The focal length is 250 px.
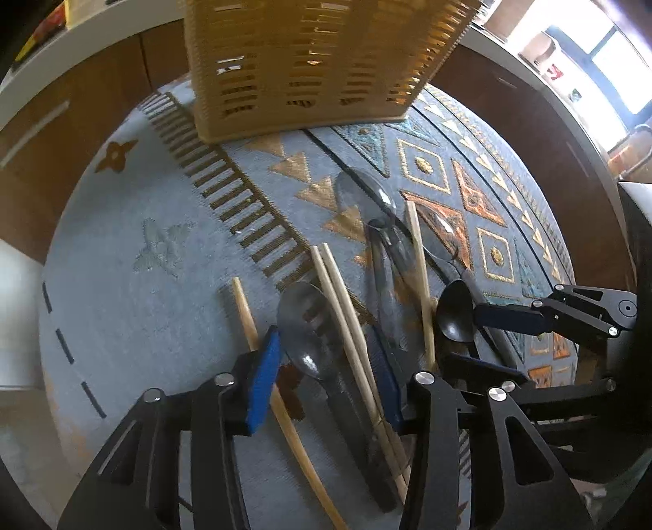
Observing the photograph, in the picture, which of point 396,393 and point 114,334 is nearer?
point 396,393

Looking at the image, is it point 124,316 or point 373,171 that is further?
point 373,171

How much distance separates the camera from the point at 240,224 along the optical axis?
136mm

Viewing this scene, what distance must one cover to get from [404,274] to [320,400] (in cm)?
8.9

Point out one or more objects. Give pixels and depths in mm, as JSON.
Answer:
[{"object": "grey spoon", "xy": [303, 321], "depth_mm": 130}]

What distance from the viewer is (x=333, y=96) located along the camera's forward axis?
0.470ft

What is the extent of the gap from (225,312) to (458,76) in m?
0.621

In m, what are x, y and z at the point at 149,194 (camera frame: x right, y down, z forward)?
(-0.114, -0.049, 0.127)

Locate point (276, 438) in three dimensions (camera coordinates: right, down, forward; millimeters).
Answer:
(-26, 88, 109)

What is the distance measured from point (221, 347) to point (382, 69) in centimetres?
20.0

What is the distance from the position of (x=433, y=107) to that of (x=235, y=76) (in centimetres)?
22.1

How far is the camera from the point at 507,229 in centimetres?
19.4

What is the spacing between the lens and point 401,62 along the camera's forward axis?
12.4cm

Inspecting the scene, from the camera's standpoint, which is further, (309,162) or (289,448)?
(309,162)

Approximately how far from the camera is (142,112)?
141mm

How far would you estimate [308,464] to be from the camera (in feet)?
0.347

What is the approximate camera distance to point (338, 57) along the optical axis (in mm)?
110

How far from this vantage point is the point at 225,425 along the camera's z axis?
6.2cm
